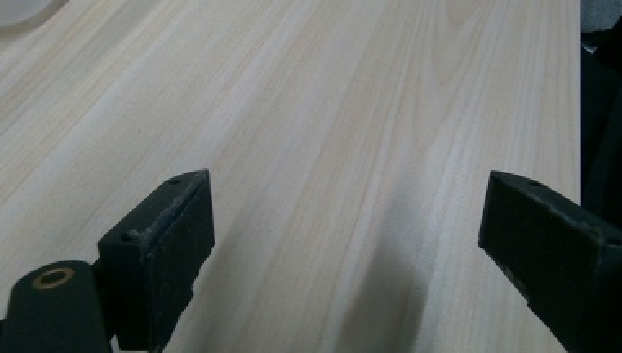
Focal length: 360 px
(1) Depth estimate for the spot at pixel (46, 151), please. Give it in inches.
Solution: 4.8 in
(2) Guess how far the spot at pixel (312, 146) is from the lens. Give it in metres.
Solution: 0.137 m
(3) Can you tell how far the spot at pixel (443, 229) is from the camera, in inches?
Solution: 5.1 in
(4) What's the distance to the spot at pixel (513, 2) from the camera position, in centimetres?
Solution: 19.6 cm
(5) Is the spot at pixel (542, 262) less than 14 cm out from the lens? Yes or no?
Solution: yes
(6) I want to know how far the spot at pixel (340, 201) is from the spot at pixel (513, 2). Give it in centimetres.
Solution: 16.4 cm
